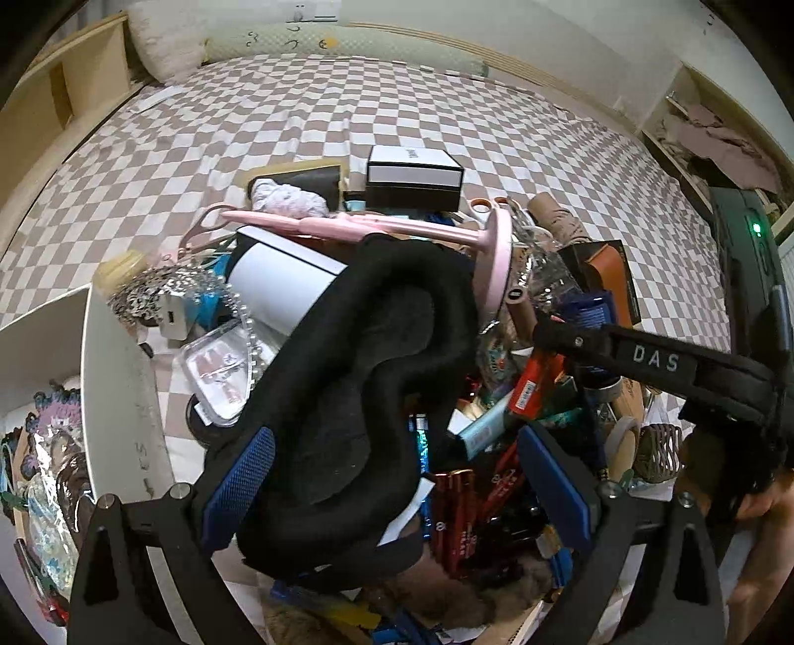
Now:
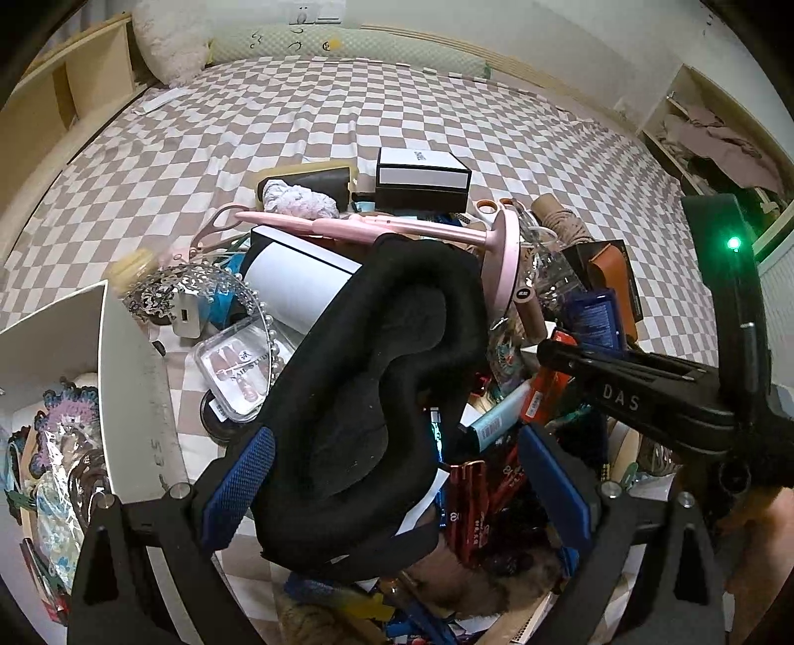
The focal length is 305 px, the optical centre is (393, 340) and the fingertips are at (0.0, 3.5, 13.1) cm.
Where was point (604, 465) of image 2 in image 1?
[603, 468]
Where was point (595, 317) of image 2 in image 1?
[591, 320]
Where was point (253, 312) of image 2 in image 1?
[237, 314]
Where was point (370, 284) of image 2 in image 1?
[356, 284]
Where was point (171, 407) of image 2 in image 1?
[159, 410]
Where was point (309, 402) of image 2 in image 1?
[291, 403]
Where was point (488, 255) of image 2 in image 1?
[480, 255]
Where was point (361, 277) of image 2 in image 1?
[347, 277]
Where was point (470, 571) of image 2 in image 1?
[456, 582]
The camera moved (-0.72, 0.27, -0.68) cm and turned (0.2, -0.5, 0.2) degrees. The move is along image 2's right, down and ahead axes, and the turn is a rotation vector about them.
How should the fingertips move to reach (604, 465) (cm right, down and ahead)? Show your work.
In image 1: (603, 468)
Lens distortion: too large to triangulate
Depth by eye: about 17.4 cm
Right of the camera: about 15.8 cm
Down from the camera: about 9.4 cm
From the fingertips = (right, down, depth) - fingertips = (15.8, 9.4, 17.4) - (0.0, 3.5, 13.1) = (15.8, 5.9, 4.3) cm
Between the fingers? no
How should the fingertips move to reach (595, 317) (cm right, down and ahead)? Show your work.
In image 1: (591, 320)
Lens distortion: too large to triangulate
Depth by eye: about 20.6 cm
Right of the camera: about 16.2 cm
Down from the camera: about -1.8 cm
From the fingertips = (right, down, depth) - fingertips = (16.2, -1.8, 20.6) - (0.0, 3.5, 13.1) = (16.2, -5.3, 7.5) cm
Between the fingers? no
